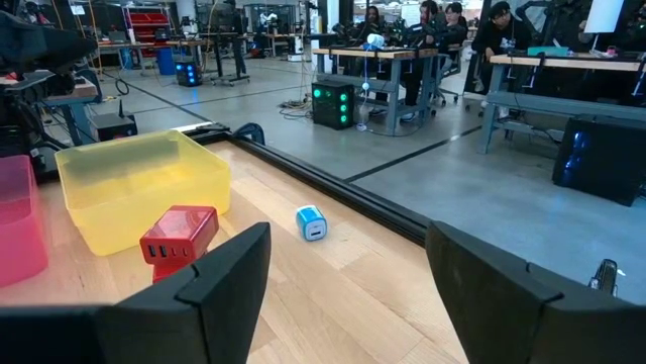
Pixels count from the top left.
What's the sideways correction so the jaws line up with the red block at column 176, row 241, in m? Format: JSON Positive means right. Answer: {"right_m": -0.128}
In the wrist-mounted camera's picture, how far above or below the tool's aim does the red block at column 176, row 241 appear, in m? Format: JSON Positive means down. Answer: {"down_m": 0.082}
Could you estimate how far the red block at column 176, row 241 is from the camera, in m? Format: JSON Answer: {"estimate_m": 0.263}
